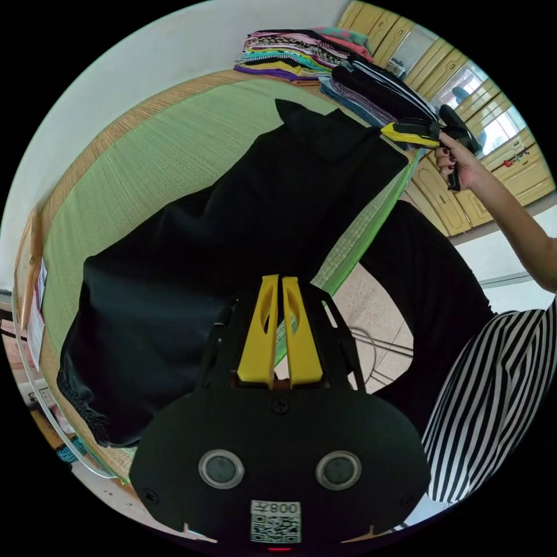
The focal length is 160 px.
Tell me the distance from the viewpoint to pixel (405, 269). Answer in cm. A rough figure will do. Number only. Answer: 33
Depth estimate for pixel (201, 243), please. Answer in cm. A rough figure will do. Number only. Answer: 22
Range to pixel (357, 325) (cm)? A rough figure will do. Number only. Answer: 96
